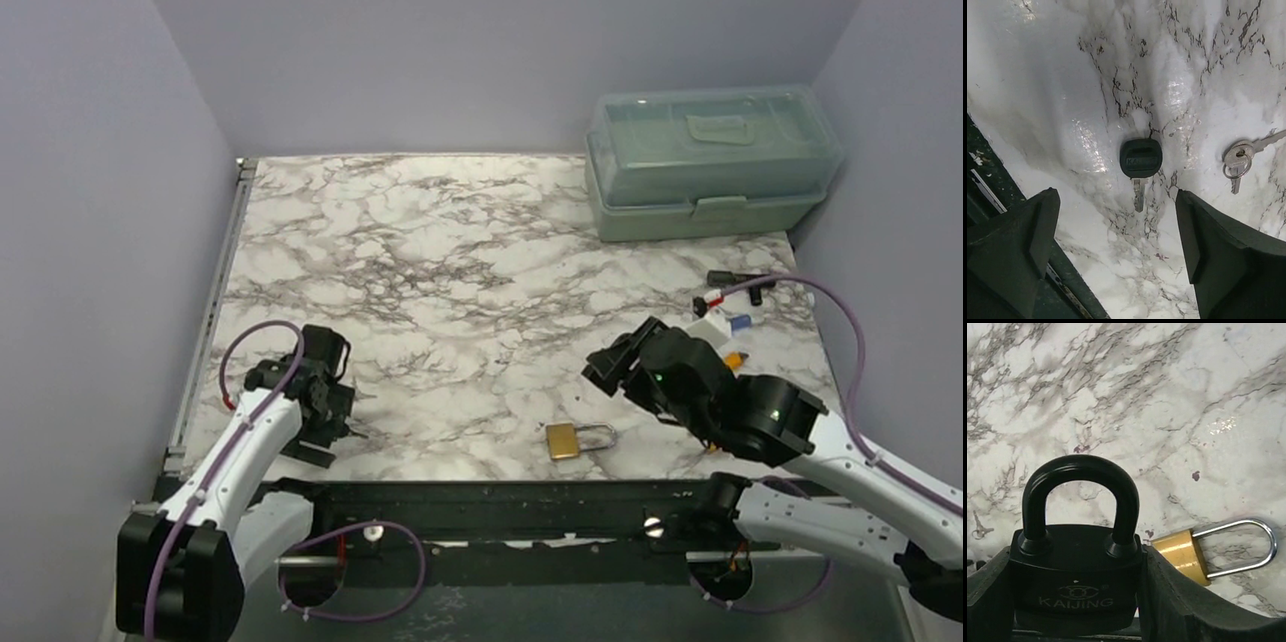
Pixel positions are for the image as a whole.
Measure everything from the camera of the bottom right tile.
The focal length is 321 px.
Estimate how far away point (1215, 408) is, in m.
0.287
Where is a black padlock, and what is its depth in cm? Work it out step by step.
Location: (1077, 561)
Edge pixels: (1010, 550), (1140, 540)
Size in pixels = sqrt((1140 - 1010)**2 + (550 - 540)**2) = 130 px
Real size ~ 5.2 cm
Distance from the camera = focal length * real size / size in pixels = 321 * 5.2 / 130 = 12.8 cm
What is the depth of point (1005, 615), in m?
0.112
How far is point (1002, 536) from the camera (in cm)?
50.5
